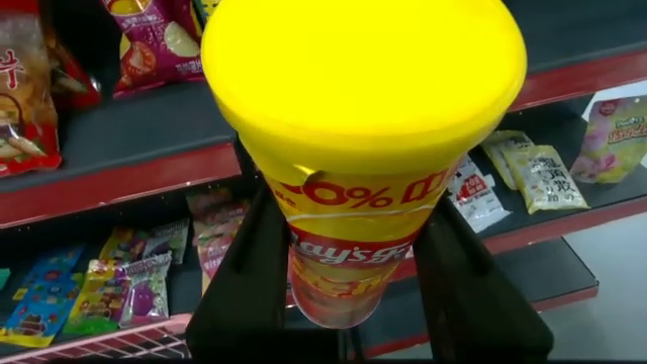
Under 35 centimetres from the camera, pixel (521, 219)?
no

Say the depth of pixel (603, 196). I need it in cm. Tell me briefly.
Its depth is about 75.4 centimetres.

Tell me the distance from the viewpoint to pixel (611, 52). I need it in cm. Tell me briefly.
Depth: 39.6 centimetres.

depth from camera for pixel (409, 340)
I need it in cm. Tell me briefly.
The camera is 98.2 centimetres from pixel (409, 340).

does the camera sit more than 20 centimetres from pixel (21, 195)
yes

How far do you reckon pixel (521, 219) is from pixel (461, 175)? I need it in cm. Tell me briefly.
I get 16.0 centimetres.

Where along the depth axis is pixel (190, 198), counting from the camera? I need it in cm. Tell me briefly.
Looks like 84.0 centimetres.

